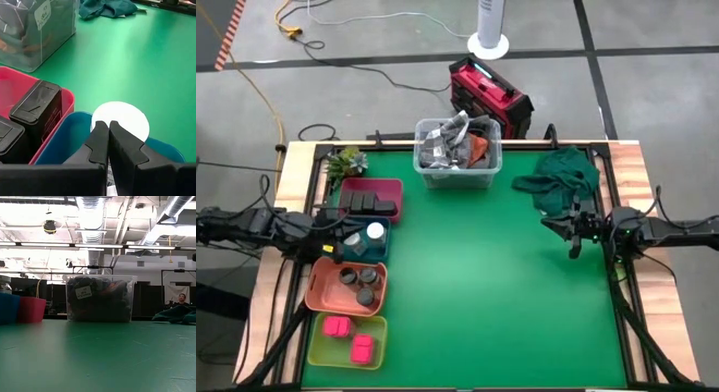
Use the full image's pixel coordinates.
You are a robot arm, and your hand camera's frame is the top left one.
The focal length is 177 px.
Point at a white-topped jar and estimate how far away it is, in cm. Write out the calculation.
Pixel: (124, 117)
Edges: (93, 114), (149, 124)
Size in the image = √((149 − 93)² + (124 − 114)²) = 57 px
Actual size ≈ 4.2 cm
Distance = focal length × actual size / size in the image = 177 × 4.2 / 57 = 13.0 cm
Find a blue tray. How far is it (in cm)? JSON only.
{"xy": [57, 142], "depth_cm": 18.2}
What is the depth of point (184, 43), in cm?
47.7
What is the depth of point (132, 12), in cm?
59.0
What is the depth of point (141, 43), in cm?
45.7
